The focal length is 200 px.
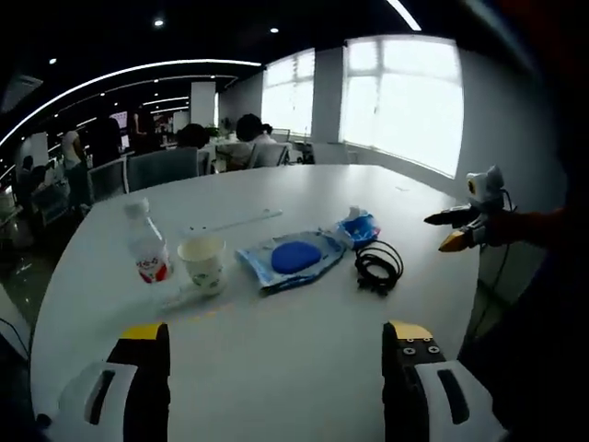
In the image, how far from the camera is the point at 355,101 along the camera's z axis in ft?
6.935

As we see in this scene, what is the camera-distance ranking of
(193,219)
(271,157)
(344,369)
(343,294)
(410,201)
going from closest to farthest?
1. (344,369)
2. (343,294)
3. (193,219)
4. (410,201)
5. (271,157)

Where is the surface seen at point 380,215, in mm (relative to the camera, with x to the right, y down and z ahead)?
(289, -50, 565)

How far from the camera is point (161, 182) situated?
39.13 inches

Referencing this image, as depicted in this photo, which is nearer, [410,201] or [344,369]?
[344,369]

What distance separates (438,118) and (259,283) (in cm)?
227.9

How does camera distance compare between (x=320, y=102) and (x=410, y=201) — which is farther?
(x=320, y=102)

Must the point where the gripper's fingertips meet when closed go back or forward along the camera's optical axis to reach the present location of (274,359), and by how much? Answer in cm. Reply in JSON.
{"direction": "forward", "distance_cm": 9.1}

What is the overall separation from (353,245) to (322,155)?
1.543 metres

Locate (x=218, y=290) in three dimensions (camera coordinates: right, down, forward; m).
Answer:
(-0.119, 0.099, 0.306)

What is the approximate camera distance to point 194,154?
39.38 inches

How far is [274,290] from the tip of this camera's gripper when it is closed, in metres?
0.204

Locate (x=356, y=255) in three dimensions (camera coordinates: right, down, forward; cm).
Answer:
(14.4, 5.0, 39.6)

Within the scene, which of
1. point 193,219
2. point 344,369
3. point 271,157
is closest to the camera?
point 344,369

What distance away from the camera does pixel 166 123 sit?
411.1 cm

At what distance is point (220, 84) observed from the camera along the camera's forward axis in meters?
4.302

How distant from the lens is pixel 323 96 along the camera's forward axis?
2.407 meters

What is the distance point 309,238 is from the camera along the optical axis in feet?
1.426

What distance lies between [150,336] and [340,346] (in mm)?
237

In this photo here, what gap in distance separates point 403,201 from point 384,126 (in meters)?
1.841

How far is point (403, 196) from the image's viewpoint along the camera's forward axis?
749mm

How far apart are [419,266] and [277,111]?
3968mm

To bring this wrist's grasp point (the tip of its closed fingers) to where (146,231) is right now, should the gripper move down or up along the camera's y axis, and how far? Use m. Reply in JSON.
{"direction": "up", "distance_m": 0.051}

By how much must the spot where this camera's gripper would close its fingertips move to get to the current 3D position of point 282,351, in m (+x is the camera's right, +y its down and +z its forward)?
(-0.006, 0.109, 0.102)

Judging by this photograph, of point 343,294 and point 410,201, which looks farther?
point 410,201

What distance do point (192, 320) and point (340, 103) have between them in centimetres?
291.7

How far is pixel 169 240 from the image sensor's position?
0.436 metres
